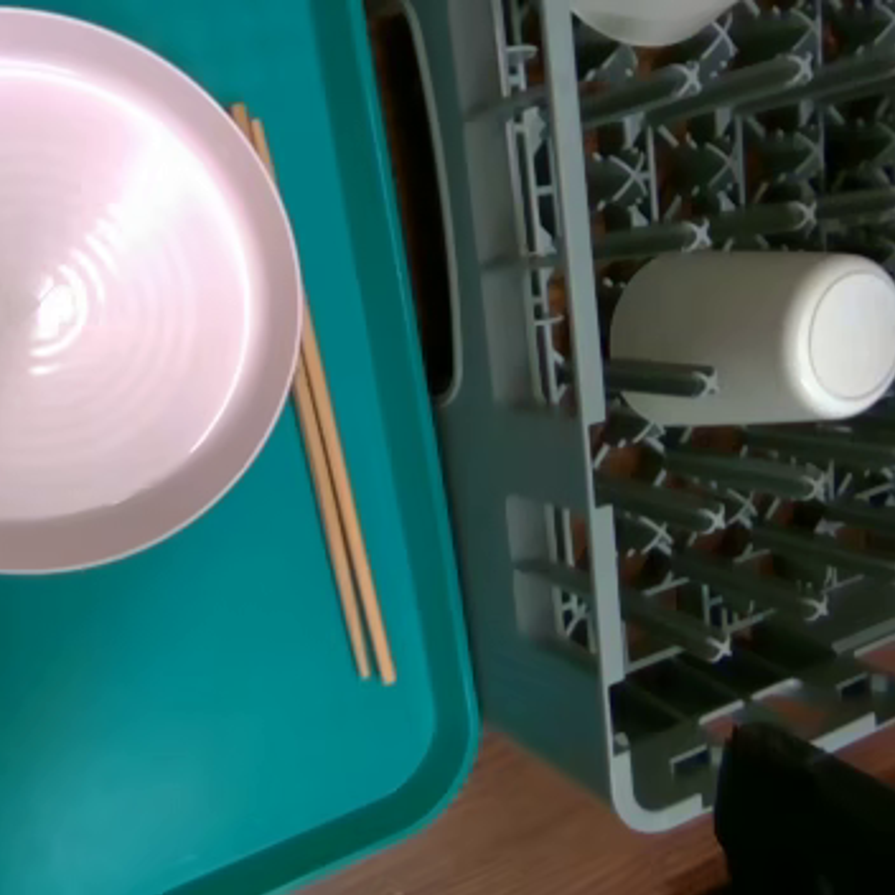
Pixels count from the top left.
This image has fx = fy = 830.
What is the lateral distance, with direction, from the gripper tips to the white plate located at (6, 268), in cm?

11.2 cm left

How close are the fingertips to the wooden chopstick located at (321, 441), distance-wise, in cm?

Approx. 24.7 cm

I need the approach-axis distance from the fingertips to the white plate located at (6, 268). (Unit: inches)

Approx. 8.5 in

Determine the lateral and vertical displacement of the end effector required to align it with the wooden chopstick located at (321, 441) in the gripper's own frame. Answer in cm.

0.3 cm left, 6.9 cm down

